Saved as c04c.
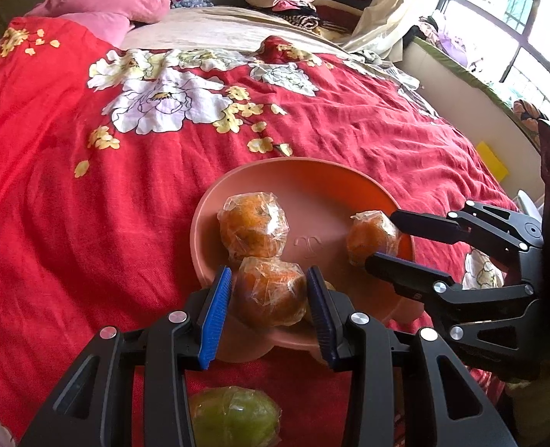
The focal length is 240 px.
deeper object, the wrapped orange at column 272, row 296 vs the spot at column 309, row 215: the spot at column 309, row 215
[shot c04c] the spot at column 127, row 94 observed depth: 20.7 cm
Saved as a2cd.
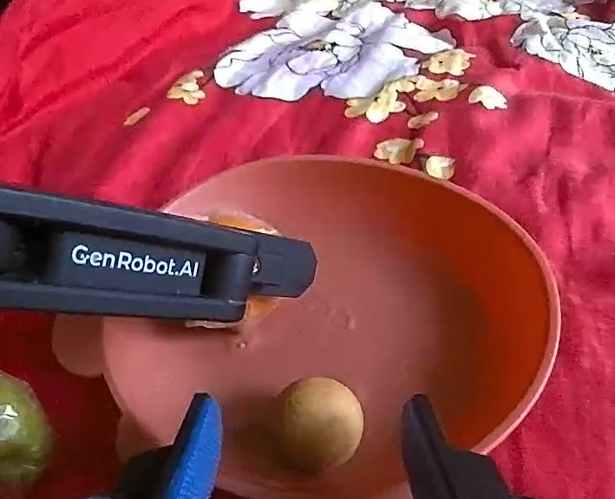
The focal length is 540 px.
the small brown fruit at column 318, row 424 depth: 13.6 cm
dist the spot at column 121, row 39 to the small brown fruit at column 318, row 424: 35.6 cm
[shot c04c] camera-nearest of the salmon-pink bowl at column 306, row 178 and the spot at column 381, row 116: the salmon-pink bowl at column 306, row 178
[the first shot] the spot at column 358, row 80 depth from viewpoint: 39.5 cm
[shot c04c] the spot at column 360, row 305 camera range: 14.2 cm
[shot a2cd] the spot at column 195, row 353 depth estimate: 18.3 cm
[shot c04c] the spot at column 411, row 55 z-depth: 124.4 cm
